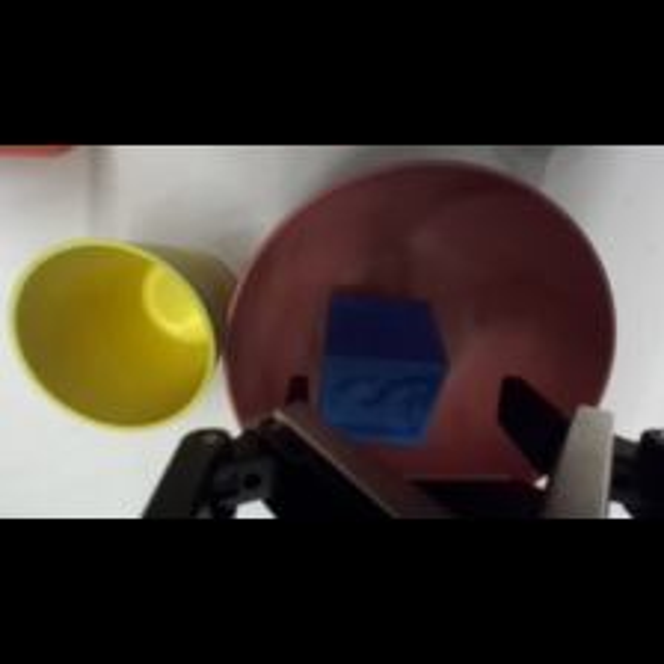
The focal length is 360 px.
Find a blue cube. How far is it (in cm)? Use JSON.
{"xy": [386, 369], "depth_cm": 15.1}
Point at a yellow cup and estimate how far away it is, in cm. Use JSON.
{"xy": [128, 336], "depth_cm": 19.4}
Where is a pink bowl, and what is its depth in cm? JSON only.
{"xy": [514, 286], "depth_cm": 19.0}
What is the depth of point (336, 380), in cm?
15.5
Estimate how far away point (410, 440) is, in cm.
16.7
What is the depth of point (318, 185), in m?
0.193
